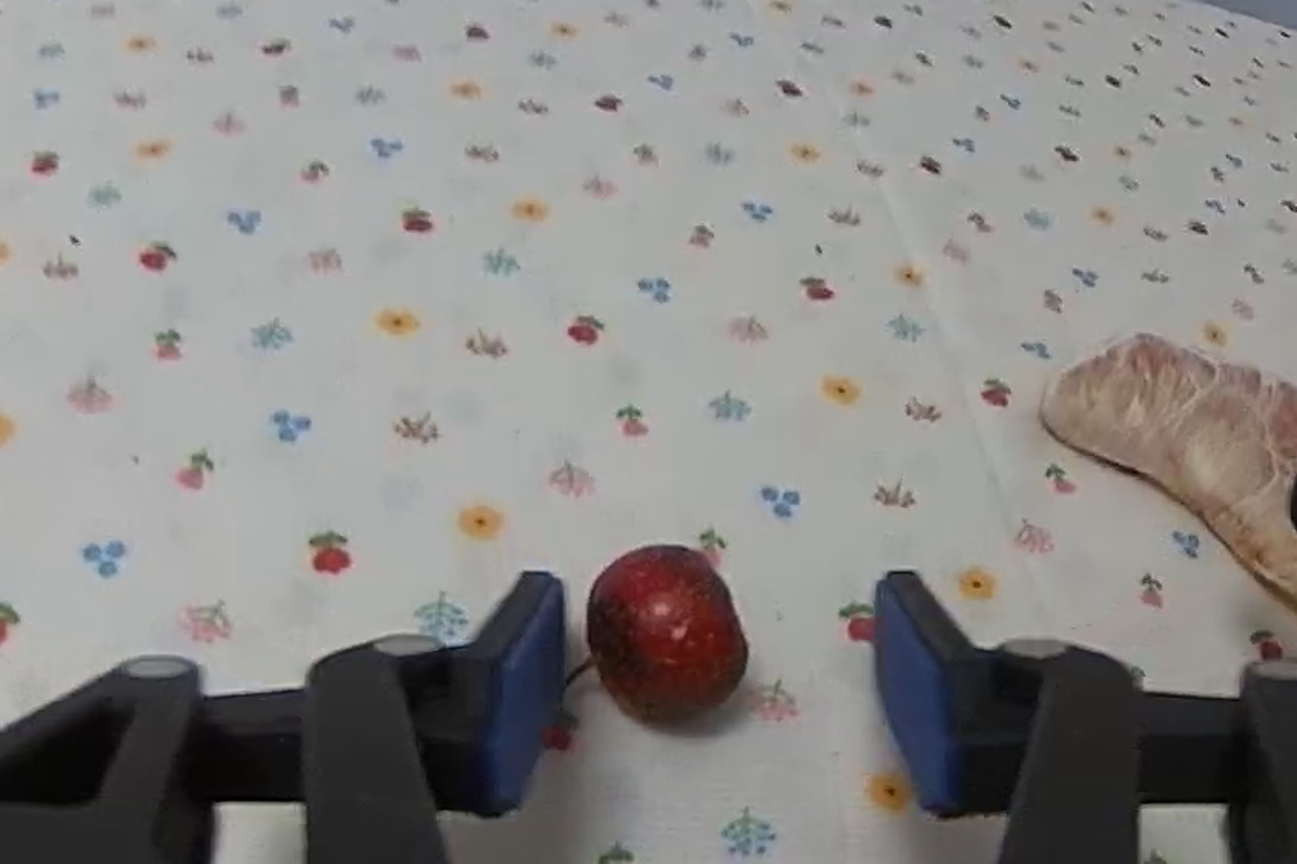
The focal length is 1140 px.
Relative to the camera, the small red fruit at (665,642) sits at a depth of 0.157 m.
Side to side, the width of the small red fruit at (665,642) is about 0.022 m.
